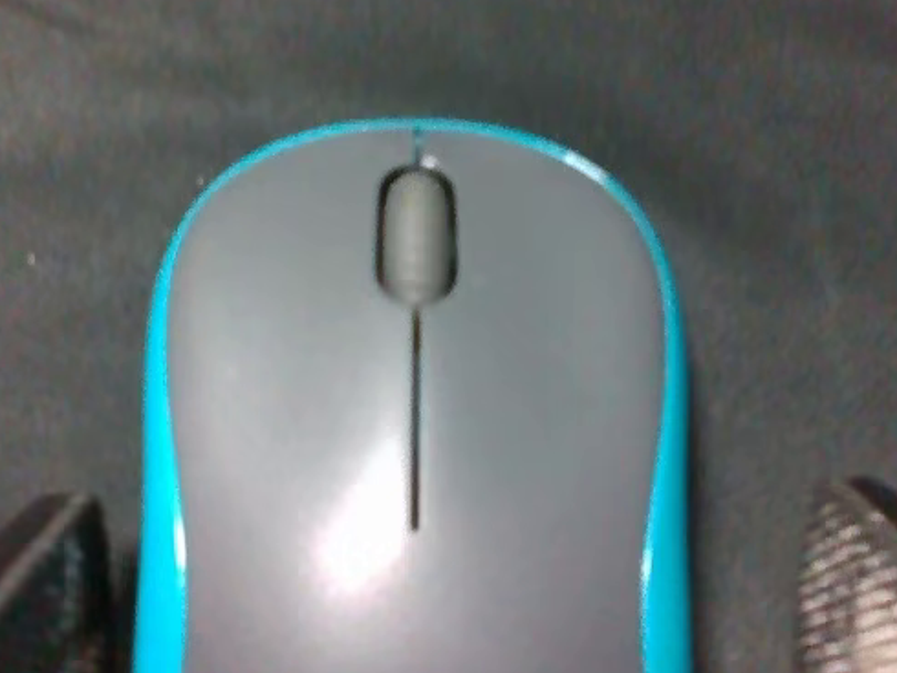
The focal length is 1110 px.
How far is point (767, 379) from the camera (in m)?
0.141
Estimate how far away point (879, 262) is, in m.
0.145
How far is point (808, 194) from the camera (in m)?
0.146
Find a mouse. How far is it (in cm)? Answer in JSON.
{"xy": [418, 370], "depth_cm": 10.6}
